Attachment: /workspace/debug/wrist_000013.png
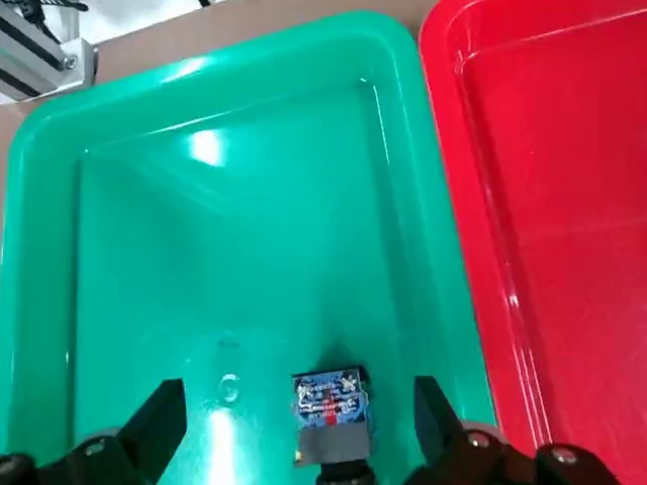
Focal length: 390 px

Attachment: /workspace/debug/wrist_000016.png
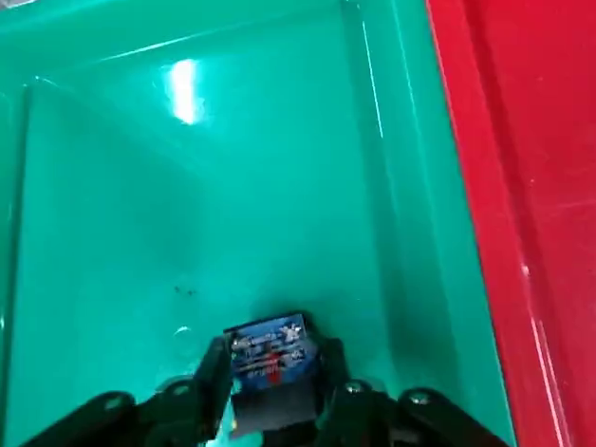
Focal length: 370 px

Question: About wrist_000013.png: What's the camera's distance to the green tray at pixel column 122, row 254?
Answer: Approx. 25 centimetres

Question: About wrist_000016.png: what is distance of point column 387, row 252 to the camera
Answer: Approx. 17 centimetres

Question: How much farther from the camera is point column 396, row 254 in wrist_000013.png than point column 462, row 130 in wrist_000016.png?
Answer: 7 centimetres

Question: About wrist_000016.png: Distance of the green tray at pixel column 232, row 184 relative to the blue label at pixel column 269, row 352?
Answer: Approx. 9 centimetres

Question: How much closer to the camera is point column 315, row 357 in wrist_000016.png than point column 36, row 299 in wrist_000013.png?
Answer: 10 centimetres

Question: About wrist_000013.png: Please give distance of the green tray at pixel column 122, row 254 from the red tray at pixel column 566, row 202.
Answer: Approx. 26 centimetres

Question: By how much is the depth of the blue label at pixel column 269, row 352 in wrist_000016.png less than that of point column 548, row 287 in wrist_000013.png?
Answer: 5 centimetres

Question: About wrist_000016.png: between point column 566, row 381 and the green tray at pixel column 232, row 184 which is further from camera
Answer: The green tray at pixel column 232, row 184

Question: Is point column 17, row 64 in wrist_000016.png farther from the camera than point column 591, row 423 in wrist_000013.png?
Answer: Yes

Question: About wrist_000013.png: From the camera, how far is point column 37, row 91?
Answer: Approx. 28 centimetres

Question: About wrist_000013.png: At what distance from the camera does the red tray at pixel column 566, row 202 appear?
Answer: Approx. 20 centimetres

